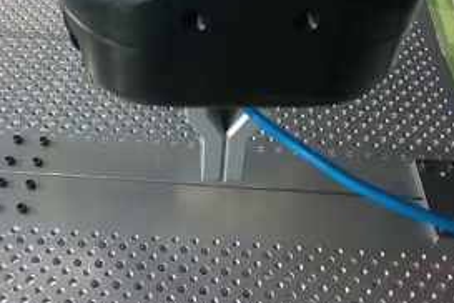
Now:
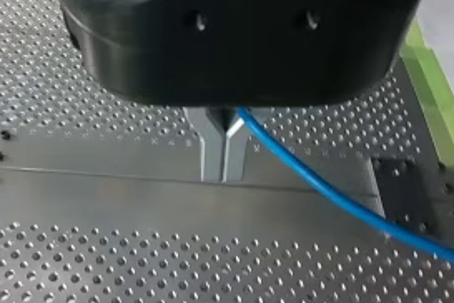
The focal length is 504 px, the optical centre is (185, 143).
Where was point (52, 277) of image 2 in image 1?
[93, 283]
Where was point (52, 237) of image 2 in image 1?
[92, 243]
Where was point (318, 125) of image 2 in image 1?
[358, 127]
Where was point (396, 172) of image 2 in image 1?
[442, 174]
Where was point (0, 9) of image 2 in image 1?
[36, 15]
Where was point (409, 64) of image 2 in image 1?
[452, 62]
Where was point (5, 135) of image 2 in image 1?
[44, 142]
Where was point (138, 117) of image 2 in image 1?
[174, 121]
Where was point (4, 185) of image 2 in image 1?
[44, 191]
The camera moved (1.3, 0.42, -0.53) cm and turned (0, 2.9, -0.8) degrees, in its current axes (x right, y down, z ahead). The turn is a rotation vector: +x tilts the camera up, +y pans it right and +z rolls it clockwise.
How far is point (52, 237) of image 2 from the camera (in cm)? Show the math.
In image 1: (92, 243)
Lens distortion: small
Corrected for the turn = (92, 243) rotated by (0, -2.9, 0.8) degrees = (64, 243)
Parallax in x = 64 - 52 = 12 px
Pixels from centre = 64 - 185 = -121 px
Depth = (focal length · move right - pixels from centre · move ahead) / parallax = (504 · 1.3 - (-121) · (-0.53)) / 12 = (655.2 - 64.13) / 12 = 591.07 / 12 = 49.3 cm
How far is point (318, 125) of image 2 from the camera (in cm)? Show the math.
In image 1: (358, 127)
Lens distortion: small
Corrected for the turn = (358, 127) rotated by (0, -2.9, 0.8) degrees = (330, 129)
Parallax in x = 330 - 318 = 12 px
Pixels from centre = 330 - 185 = 145 px
Depth = (focal length · move right - pixels from centre · move ahead) / parallax = (504 · 1.3 - 145 · (-0.53)) / 12 = (655.2 - (-76.85)) / 12 = 732.05 / 12 = 61.0 cm
